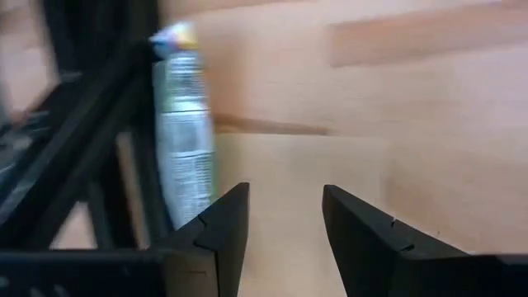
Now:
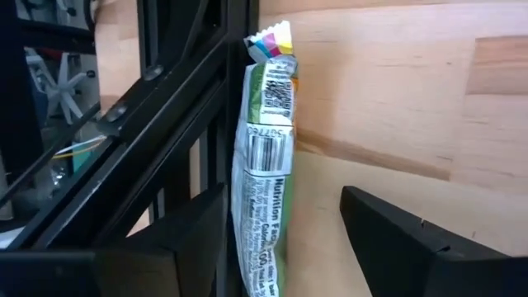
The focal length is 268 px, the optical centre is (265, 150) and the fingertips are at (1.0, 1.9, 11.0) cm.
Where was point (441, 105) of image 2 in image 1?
[317, 77]
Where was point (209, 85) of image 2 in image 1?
[123, 85]
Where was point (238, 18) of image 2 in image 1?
[142, 21]
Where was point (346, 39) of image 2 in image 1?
[239, 32]
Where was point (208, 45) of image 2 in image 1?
[118, 48]
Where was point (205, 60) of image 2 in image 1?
[118, 64]
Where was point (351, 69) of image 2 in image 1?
[248, 57]
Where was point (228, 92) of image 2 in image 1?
[143, 88]
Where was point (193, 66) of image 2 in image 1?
[107, 68]
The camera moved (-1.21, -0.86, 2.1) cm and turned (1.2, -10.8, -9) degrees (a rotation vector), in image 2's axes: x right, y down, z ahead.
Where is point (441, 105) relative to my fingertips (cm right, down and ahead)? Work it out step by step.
Same point in image 1: (317, 77)
Lens distortion: small
With the camera's turn undone = (317, 77) rotated by (-1.2, 10.8, 9) degrees = (383, 92)
Parallax in x = 383 − 441 = -58 px
Pixels from centre = 383 − 265 = 118 px
Depth = (focal length × move right − pixels from centre × move ahead) / parallax = (268 × (-1.21) − 118 × 2.1) / (-58) = (-324.28 − 247.8) / (-58) = -572.08 / (-58) = 9.9 cm
Right of the camera = (x − centre x) × depth / focal length = (441 − 265) × 9.9 / 268 = 6.5 cm
Down from the camera = (y − centre y) × depth / focal length = (105 − 150) × 9.9 / 268 = -1.7 cm
From the fingertips = (right, down, depth) − fingertips = (6.5, -1.7, 9.9) − (1.0, 1.9, 11.0) = (5.5, -3.6, -1.1) cm
Between the fingers? no
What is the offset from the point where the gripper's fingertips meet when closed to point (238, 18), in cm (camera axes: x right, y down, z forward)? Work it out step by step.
Same point in image 1: (142, 21)
Lens distortion: small, but the shift is too small to rely on once the turn is undone
Estimated depth ≈ 12.2 cm
Right of the camera = (x − centre x) × depth / focal length = (238 − 265) × 12.2 / 268 = -1.2 cm
Down from the camera = (y − centre y) × depth / focal length = (18 − 150) × 12.2 / 268 = -6.0 cm
From the fingertips = (right, down, depth) − fingertips = (-1.2, -6.0, 12.2) − (1.0, 1.9, 11.0) = (-2.2, -7.9, 1.2) cm
Between the fingers? no
